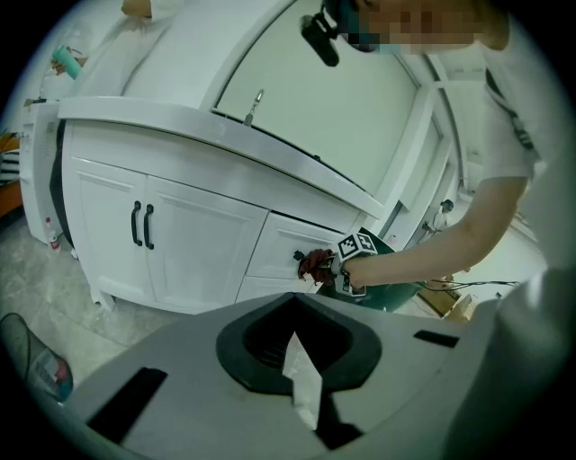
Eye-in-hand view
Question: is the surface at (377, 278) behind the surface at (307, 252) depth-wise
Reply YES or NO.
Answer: NO.

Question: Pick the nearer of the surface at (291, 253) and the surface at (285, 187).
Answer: The surface at (285, 187).

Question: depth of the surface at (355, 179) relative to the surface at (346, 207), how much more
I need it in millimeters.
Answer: 672mm.

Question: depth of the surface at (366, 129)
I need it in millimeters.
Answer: 876mm.

